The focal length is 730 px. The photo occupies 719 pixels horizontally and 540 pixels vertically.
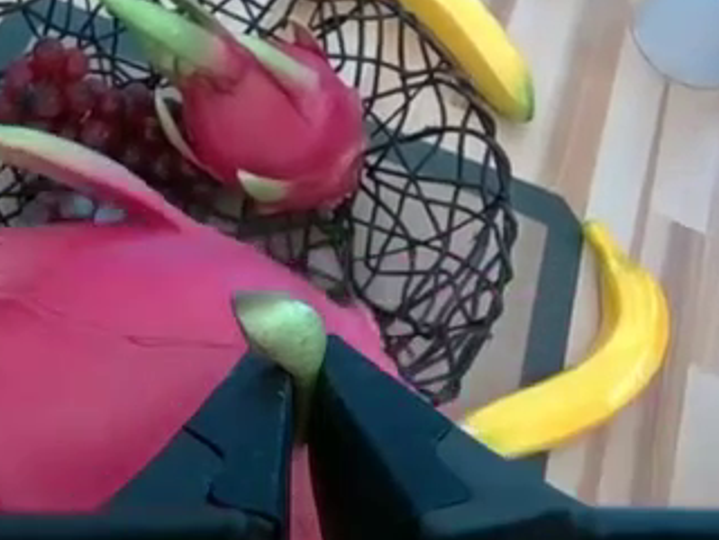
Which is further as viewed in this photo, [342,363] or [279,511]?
[342,363]

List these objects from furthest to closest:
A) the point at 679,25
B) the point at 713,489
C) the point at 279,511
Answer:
the point at 679,25 > the point at 713,489 > the point at 279,511

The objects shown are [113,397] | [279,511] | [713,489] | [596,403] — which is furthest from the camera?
[713,489]

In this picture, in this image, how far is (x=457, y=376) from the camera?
34.8 centimetres

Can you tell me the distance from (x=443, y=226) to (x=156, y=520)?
0.467 metres

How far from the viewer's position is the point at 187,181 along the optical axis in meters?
0.429

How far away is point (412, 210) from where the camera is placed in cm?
49.2

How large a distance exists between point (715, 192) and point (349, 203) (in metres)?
0.291

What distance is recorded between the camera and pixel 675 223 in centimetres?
56.2

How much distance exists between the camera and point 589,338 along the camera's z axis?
50.2 centimetres

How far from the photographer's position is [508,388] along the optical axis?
1.542 feet

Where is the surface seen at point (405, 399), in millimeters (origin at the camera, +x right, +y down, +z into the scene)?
(5, 15, 86)

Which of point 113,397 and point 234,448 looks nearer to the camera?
point 234,448

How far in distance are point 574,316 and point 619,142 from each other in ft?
0.497

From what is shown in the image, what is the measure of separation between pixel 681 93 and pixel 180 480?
2.075 feet

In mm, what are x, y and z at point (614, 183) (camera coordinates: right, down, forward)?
(178, -63, 559)

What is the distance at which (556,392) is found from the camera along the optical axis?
17.46 inches

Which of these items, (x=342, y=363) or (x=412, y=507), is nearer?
(x=412, y=507)

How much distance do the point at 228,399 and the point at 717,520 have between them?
0.175 feet

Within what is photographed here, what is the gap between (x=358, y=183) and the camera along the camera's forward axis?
43.7 cm

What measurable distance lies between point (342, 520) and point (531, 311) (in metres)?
0.428

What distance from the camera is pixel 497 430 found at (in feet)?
1.406

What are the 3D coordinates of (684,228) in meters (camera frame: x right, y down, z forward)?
(0.225, -0.030, 0.562)
